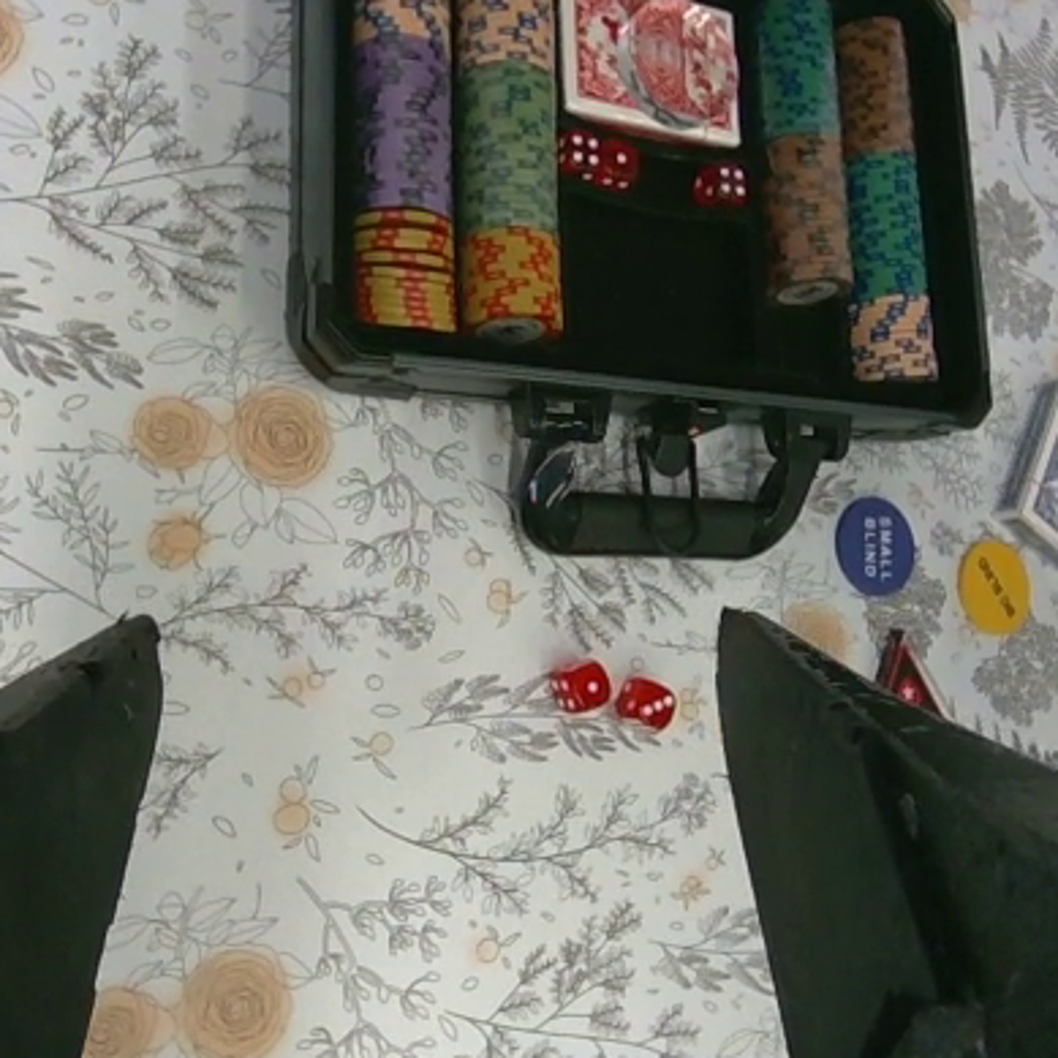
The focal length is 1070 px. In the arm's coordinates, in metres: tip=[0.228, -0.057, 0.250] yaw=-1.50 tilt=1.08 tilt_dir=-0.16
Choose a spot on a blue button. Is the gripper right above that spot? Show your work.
Blue button: pixel (877, 542)
Where the gripper would land: (162, 669)
Error right in the picture ≈ 0.332 m
Error up in the picture ≈ 0.061 m
Picture right, in the arm's axes = (cos(yaw), sin(yaw)) = (cos(-1.50), sin(-1.50)) = (0.071, -0.997)
Picture up, in the arm's axes = (-sin(yaw), cos(yaw)) = (0.997, 0.071)
Move = error right · picture right + error up · picture up = 0.332 · (0.071, -0.997) + 0.061 · (0.997, 0.071) = (0.084, -0.327) m
Target = tip + move = (0.228, -0.057) + (0.084, -0.327) = (0.312, -0.384) m
Length of the move = √(0.084² + (-0.327)²) = 0.338 m
Lined up (within 0.02 m)? 0.338 ≥ 0.02, so no
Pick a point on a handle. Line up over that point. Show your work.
Handle: pixel (569, 520)
Where the gripper would land: (162, 669)
Error right in the picture ≈ 0.153 m
Error up in the picture ≈ 0.058 m
Picture right, in the arm's axes = (cos(yaw), sin(yaw)) = (cos(-1.50), sin(-1.50)) = (0.071, -0.997)
Picture up, in the arm's axes = (-sin(yaw), cos(yaw)) = (0.997, 0.071)
Move = error right · picture right + error up · picture up = 0.153 · (0.071, -0.997) + 0.058 · (0.997, 0.071) = (0.069, -0.148) m
Target = tip + move = (0.228, -0.057) + (0.069, -0.148) = (0.297, -0.205) m
Length of the move = √(0.069² + (-0.148)²) = 0.163 m
Lined up before the move (within 0.02 m)? 0.163 ≥ 0.02, so no
